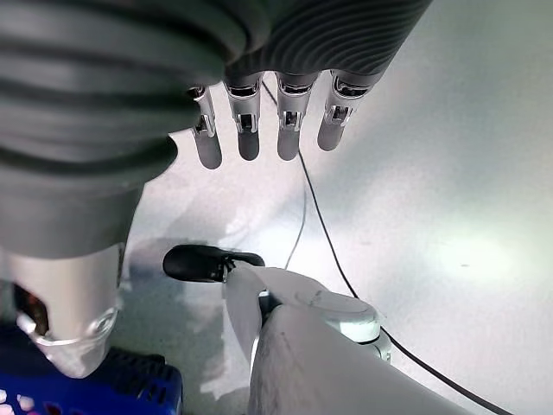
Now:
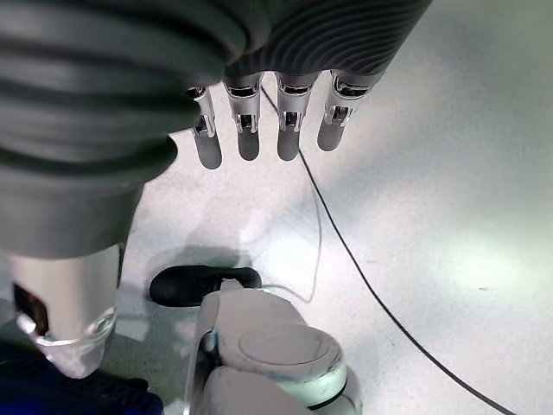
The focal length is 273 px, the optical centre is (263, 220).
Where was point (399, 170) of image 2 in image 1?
[390, 159]
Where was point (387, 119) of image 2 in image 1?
[379, 111]
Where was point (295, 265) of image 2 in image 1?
[296, 248]
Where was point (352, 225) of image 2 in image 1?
[347, 210]
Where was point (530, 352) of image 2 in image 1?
[508, 322]
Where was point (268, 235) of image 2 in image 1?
[270, 221]
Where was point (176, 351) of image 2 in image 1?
[189, 328]
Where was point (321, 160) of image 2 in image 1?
[319, 150]
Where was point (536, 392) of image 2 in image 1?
[514, 357]
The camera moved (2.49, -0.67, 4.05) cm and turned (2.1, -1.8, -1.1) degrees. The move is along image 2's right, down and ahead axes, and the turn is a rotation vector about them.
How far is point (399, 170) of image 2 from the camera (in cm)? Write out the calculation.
Same point in image 1: (390, 159)
Lens distortion: small
Corrected for the turn = (390, 159) rotated by (-2.1, 1.8, 1.1) degrees = (401, 171)
Parallax in x = 401 - 399 = 2 px, too small to triangulate
Depth by eye: about 56.5 cm
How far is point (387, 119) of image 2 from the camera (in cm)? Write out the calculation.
Same point in image 1: (379, 111)
Lens distortion: small
Corrected for the turn = (379, 111) rotated by (-2.1, 1.8, 1.1) degrees = (390, 123)
Parallax in y = 123 - 119 = 4 px, too small to triangulate
Depth by eye: about 57.3 cm
